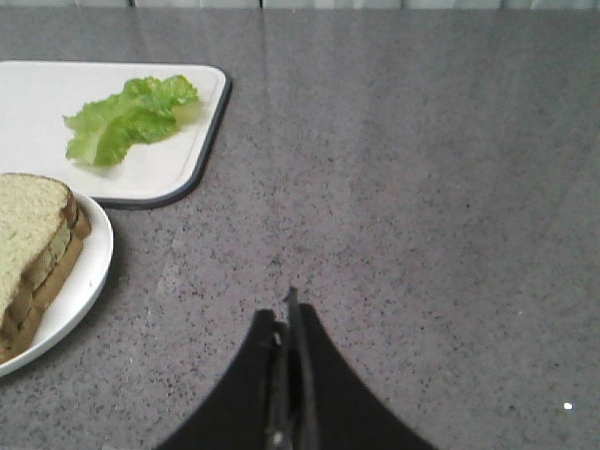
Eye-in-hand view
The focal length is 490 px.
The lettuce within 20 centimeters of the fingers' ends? No
